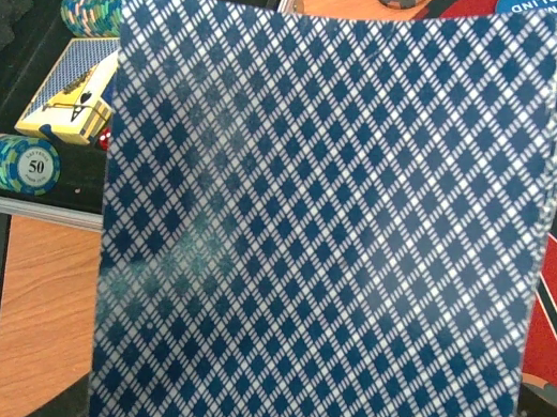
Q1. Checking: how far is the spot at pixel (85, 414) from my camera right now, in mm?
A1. Close to 61 mm.

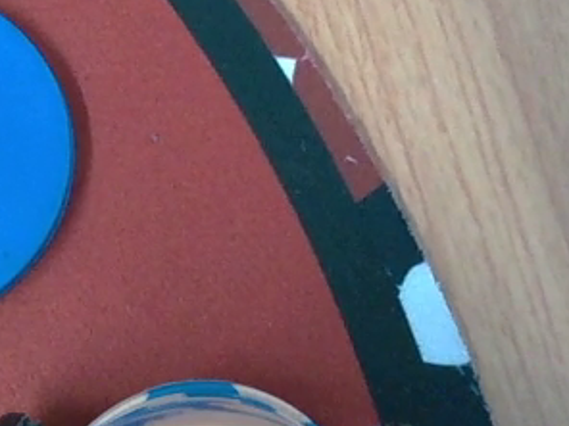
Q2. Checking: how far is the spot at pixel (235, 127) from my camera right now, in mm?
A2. Close to 109 mm.

